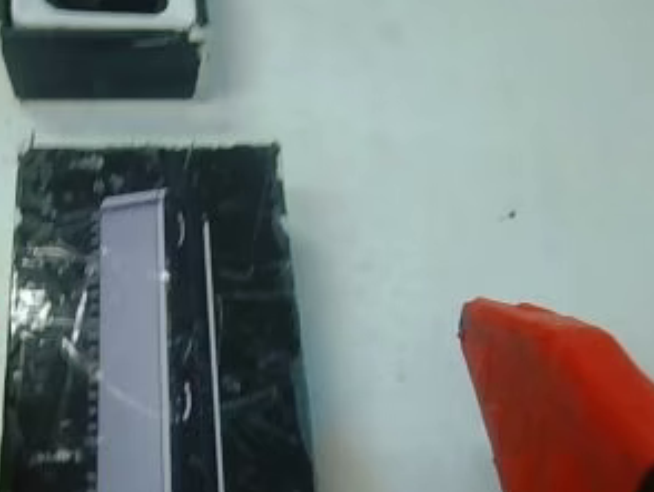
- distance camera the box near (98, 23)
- ~16.8 centimetres
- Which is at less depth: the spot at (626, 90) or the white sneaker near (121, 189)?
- no white sneaker in view
